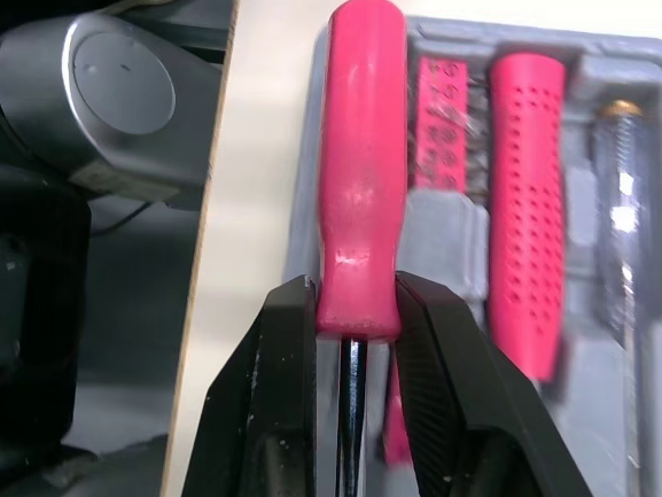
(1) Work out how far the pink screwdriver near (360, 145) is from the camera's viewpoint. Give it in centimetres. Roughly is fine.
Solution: The depth is 9 cm.
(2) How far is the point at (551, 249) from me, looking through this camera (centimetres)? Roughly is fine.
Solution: Close to 13 cm.
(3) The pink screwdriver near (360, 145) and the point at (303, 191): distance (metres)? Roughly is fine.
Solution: Roughly 0.04 m.
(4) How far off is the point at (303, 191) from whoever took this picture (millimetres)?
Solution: Approximately 133 mm.
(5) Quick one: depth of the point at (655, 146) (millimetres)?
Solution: About 140 mm.
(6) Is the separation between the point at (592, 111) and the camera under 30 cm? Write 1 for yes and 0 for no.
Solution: 1
